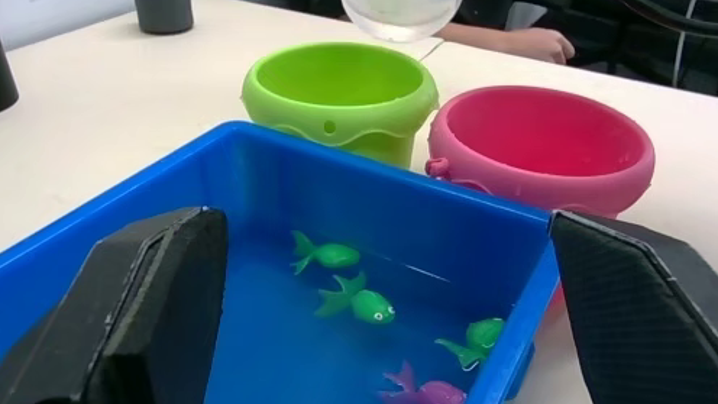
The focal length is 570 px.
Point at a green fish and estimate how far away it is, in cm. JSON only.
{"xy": [369, 307], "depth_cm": 29.8}
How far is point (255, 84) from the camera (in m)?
0.333
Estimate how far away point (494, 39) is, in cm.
86.0
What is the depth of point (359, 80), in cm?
39.4
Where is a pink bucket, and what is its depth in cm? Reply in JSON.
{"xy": [543, 148], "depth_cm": 35.2}
